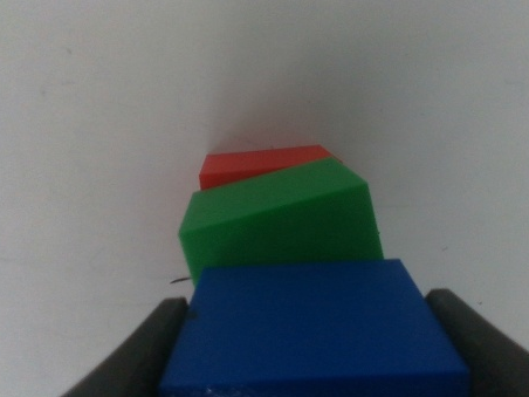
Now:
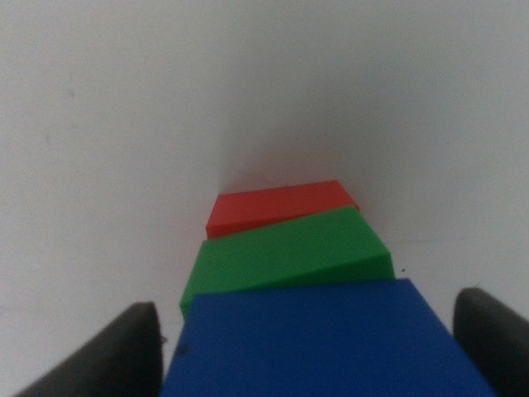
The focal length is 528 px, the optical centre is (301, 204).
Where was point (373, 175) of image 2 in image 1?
[354, 141]
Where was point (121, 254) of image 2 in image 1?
[111, 209]
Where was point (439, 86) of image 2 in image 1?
[417, 59]
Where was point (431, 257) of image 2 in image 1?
[405, 221]
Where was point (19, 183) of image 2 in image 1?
[13, 135]
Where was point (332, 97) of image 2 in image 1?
[318, 66]
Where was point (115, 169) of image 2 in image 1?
[108, 125]
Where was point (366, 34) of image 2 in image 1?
[352, 7]
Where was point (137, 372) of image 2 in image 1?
on the gripper
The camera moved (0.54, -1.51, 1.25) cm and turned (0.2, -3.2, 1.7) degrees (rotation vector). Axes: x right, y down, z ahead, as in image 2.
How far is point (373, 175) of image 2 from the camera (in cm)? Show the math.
Same point in image 1: (354, 141)
Lens distortion: small
With the camera's turn undone = (354, 141) rotated by (-0.2, 3.2, -1.7) degrees = (382, 140)
Shift in y = 140 − 175 = -35 px
Pixels from centre = 140 − 204 = -64 px
Depth = (focal length × move down − pixels from centre × move ahead) / shift = (528 × (-1.51) − (-64) × 1.25) / (-35) = (-797.28 − (-80)) / (-35) = -717.28 / (-35) = 20.5 cm
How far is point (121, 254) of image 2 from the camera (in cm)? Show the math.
Same point in image 1: (111, 209)
Lens distortion: small
With the camera's turn undone = (111, 209) rotated by (-0.2, 3.2, -1.7) degrees = (144, 216)
Shift in y = 216 − 254 = -38 px
Pixels from centre = 216 − 204 = 12 px
Depth = (focal length × move down − pixels from centre × move ahead) / shift = (528 × (-1.51) − 12 × 1.25) / (-38) = (-797.28 − 15) / (-38) = -812.28 / (-38) = 21.4 cm
